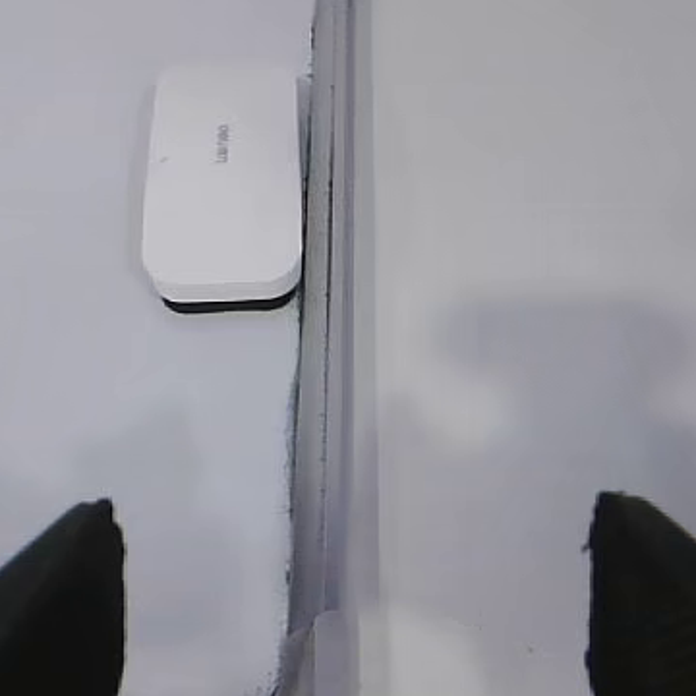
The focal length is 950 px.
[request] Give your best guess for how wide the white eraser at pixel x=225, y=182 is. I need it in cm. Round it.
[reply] 6 centimeters wide.
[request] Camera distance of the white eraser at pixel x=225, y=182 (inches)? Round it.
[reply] Around 15 inches.
